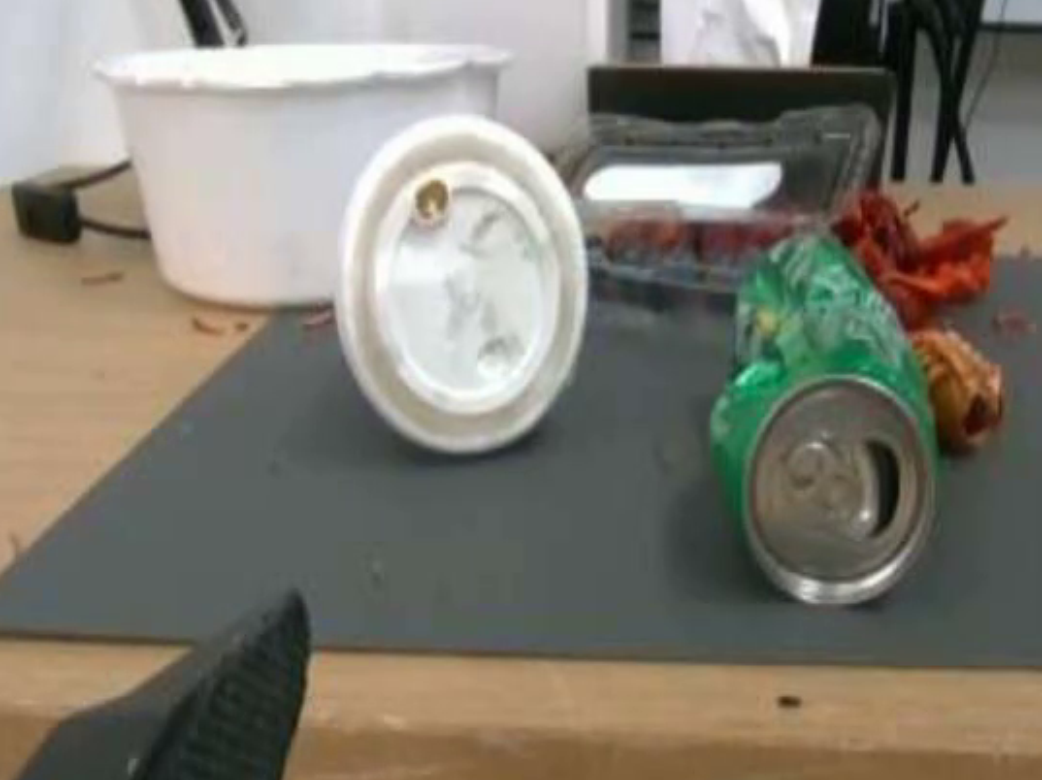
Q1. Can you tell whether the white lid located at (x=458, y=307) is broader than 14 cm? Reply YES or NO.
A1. NO

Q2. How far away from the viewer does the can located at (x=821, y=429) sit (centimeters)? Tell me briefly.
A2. The estimated depth of the can located at (x=821, y=429) from the camera is 26.1 cm.

